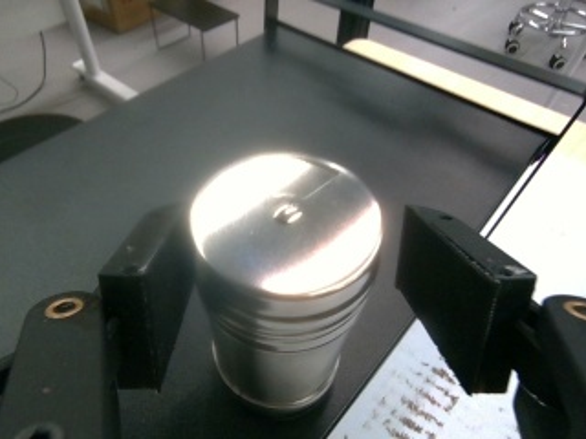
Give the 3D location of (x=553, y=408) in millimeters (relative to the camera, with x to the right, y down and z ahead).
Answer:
(40, 29, 65)

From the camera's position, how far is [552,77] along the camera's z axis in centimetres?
21.4

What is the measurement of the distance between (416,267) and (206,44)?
2.101 m

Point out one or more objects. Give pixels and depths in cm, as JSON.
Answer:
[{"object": "tin", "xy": [284, 282], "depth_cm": 6.3}]

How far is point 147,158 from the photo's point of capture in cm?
20.3

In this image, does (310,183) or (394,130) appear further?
(394,130)

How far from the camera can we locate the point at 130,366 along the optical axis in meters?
0.072

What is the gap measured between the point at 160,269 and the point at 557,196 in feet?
1.473

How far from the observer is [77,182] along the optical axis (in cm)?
18.8

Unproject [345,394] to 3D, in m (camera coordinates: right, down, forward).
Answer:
(0.017, 0.059, 0.136)

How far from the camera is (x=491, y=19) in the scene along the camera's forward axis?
7.142ft

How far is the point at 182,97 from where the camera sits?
0.782 feet

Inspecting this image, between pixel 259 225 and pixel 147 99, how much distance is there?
0.200 metres

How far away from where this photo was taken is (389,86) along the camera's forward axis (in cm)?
25.8

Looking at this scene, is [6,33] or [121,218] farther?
[6,33]

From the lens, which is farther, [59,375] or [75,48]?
[75,48]

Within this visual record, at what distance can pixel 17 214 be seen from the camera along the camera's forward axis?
172mm

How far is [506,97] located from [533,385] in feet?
1.908
